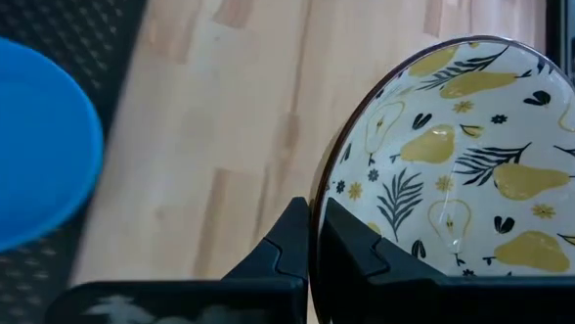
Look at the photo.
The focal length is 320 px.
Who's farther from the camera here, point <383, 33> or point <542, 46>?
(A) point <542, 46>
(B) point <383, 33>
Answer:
A
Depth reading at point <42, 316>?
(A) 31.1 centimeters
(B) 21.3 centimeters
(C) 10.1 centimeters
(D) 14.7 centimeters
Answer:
B
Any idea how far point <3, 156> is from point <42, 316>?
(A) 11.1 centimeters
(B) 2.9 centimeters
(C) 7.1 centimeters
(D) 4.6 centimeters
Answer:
A
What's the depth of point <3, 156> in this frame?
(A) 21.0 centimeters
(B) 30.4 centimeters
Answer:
A
